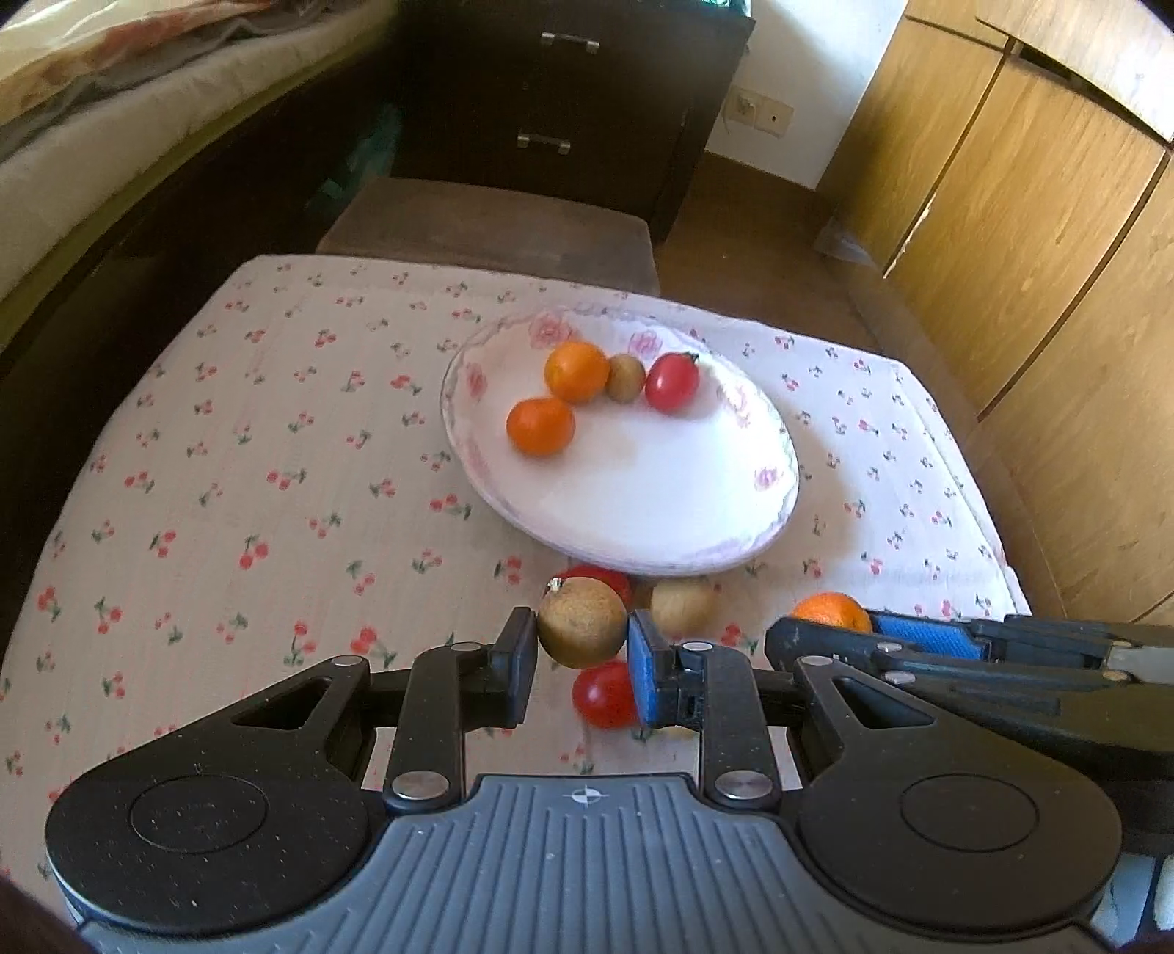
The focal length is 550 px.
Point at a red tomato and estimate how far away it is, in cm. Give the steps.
Pixel: (672, 382)
Edges: (662, 413), (682, 353)
Span in the image = sqrt((682 - 662)^2 + (413 - 353)^2) = 63 px
True span: about 3.7 cm
Depth = focal length * true span / span in the image = 550 * 3.7 / 63 = 32.3 cm
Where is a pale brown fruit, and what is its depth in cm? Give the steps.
Pixel: (681, 604)
Edges: (649, 608), (715, 608)
Span in the image = 715 - 649 = 66 px
True span: about 2.9 cm
Depth = focal length * true span / span in the image = 550 * 2.9 / 66 = 24.2 cm
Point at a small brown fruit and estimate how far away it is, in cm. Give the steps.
Pixel: (626, 376)
Edges: (621, 403), (629, 354)
Span in the image = sqrt((629 - 621)^2 + (403 - 354)^2) = 50 px
True span: about 2.9 cm
Depth = focal length * true span / span in the image = 550 * 2.9 / 50 = 31.9 cm
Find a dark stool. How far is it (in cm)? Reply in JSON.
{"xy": [500, 228], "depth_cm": 42.5}
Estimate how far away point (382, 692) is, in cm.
9.0
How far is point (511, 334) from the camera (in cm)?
29.9
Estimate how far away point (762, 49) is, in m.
0.931
